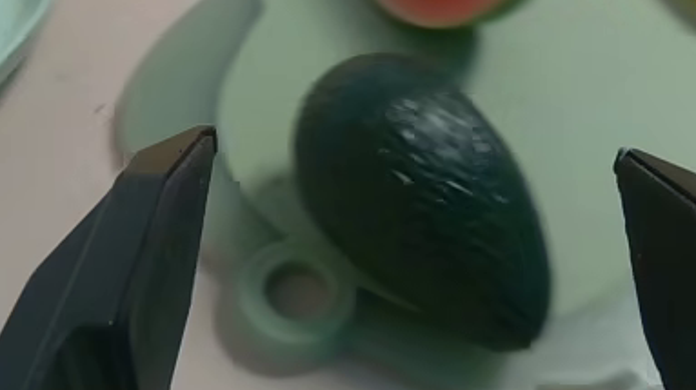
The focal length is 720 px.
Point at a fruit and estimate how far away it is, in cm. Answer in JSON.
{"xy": [411, 182], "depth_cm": 18.2}
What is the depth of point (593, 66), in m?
0.29
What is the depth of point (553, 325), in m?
0.22
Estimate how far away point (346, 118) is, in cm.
18.8
